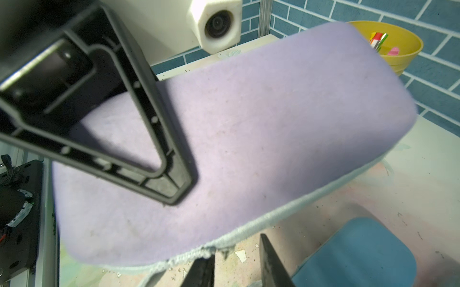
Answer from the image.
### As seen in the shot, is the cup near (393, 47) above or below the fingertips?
above

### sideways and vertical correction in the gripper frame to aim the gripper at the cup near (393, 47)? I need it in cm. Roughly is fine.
right: 27 cm and up: 11 cm

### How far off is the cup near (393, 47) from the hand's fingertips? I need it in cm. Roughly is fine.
approx 38 cm

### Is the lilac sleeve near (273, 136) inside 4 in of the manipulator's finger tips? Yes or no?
yes

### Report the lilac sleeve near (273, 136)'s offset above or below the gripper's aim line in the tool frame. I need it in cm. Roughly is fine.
up: 6 cm

